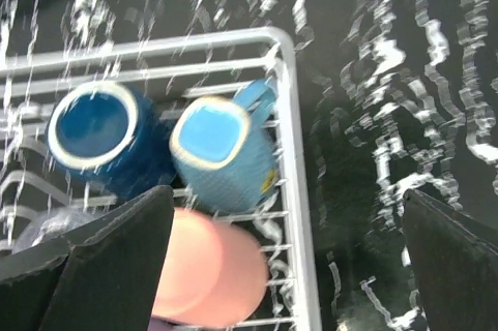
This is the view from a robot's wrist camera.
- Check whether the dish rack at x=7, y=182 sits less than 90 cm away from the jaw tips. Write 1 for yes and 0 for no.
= 1
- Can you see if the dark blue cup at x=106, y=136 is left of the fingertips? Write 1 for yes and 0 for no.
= 1
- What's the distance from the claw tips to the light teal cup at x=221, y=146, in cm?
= 14.0
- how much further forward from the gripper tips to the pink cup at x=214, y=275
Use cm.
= 1.1
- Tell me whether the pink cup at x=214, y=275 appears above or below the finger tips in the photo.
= below
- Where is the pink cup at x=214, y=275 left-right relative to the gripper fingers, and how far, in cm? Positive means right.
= -4.0
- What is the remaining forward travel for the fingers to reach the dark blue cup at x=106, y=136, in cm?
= 12.8
